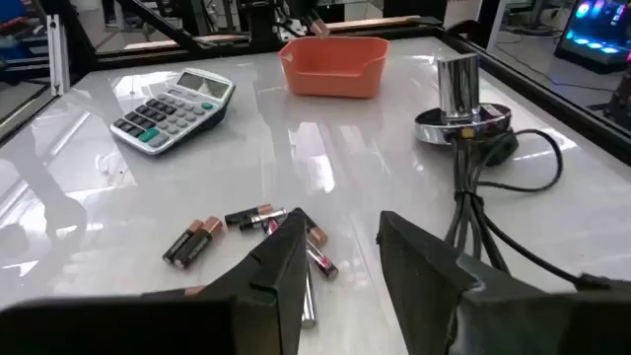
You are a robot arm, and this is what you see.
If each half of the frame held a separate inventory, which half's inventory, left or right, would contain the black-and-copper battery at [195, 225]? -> Left.
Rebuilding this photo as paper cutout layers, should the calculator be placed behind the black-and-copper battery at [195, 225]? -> Yes.
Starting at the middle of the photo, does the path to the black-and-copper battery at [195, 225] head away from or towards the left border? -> Towards.
